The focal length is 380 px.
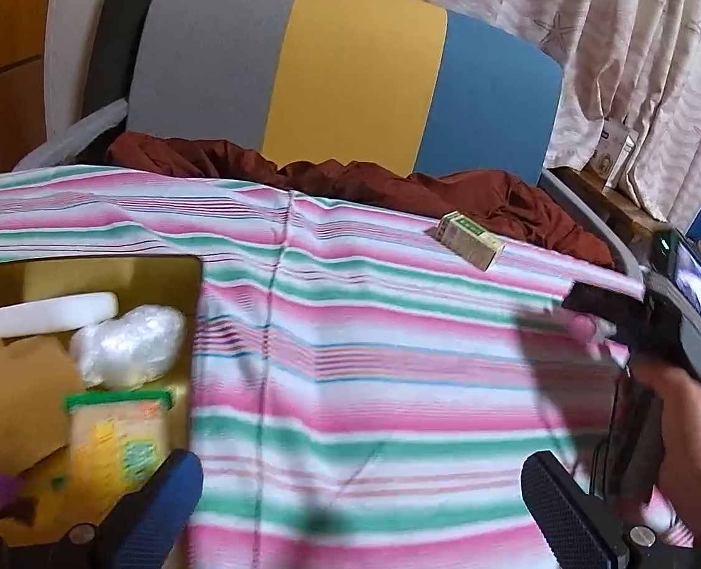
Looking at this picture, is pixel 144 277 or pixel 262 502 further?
pixel 144 277

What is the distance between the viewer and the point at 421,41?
801 mm

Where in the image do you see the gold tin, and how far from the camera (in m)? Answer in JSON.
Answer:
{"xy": [52, 272], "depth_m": 0.204}

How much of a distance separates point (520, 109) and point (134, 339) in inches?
41.47

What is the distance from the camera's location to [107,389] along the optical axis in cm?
17.4

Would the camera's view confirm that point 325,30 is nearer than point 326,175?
No

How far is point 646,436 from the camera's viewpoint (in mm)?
188

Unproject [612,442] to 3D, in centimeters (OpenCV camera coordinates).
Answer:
(19.4, 10.9, 21.5)

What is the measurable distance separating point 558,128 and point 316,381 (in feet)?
4.138

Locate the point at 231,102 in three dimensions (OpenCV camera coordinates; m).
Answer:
(-0.285, -0.448, 0.821)

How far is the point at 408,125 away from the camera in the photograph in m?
0.885

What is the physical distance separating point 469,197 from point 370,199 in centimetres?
21.3

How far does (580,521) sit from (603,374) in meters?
0.319

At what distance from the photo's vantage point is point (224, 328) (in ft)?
0.803

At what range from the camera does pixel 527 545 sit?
164 mm

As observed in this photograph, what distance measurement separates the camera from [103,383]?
0.172 metres

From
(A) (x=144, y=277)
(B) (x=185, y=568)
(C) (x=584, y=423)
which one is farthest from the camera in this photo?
(C) (x=584, y=423)

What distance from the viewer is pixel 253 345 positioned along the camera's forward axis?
0.239 m
